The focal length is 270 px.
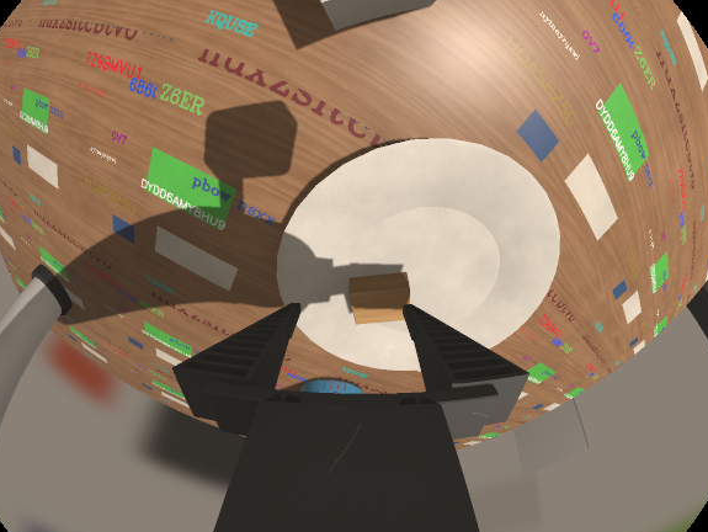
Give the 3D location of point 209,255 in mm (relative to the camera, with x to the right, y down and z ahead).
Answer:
(-104, -8, 172)

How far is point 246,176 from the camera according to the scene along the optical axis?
13.7 cm

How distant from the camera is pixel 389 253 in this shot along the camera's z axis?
161 millimetres

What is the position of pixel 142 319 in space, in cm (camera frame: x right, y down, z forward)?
(-24.2, 5.9, 23.1)

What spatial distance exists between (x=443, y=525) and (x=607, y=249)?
0.240 meters

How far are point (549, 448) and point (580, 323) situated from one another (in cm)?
160.3

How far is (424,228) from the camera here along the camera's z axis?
0.491ft

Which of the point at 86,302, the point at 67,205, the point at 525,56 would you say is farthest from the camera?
the point at 86,302

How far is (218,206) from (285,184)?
48 millimetres

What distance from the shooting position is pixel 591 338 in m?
0.227

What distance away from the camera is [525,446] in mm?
1160

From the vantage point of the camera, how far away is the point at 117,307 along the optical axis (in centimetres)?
22.2

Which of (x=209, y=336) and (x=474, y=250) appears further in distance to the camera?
(x=209, y=336)

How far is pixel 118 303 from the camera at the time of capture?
218 mm

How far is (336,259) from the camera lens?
0.532 ft

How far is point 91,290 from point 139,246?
154 mm

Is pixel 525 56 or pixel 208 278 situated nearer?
pixel 525 56
